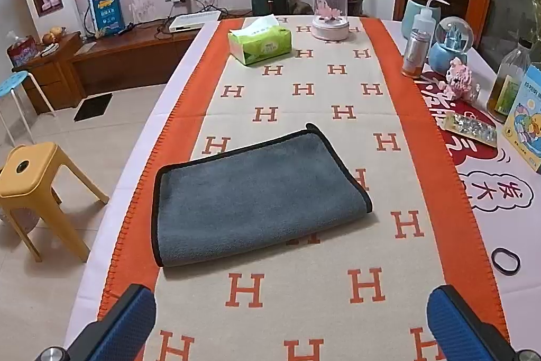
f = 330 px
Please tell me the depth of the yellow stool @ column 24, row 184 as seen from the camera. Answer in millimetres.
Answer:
934mm.
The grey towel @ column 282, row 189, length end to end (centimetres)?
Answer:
29.6cm.
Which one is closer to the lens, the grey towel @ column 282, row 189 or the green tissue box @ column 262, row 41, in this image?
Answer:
The grey towel.
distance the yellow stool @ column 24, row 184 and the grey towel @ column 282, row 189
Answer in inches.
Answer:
43.1in.
